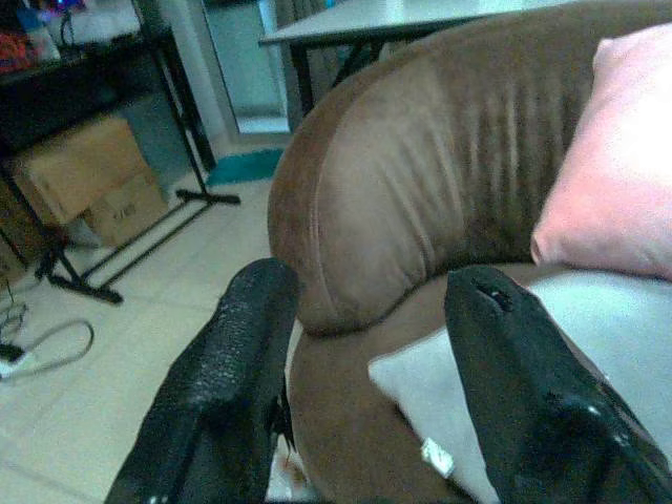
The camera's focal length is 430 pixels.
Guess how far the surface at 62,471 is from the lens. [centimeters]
93.1 centimeters
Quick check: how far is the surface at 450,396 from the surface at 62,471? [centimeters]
96.9 centimeters
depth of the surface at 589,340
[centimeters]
36.2 centimeters
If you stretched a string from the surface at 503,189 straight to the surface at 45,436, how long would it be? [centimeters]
115.1 centimeters
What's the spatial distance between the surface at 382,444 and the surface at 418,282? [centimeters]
27.3 centimeters
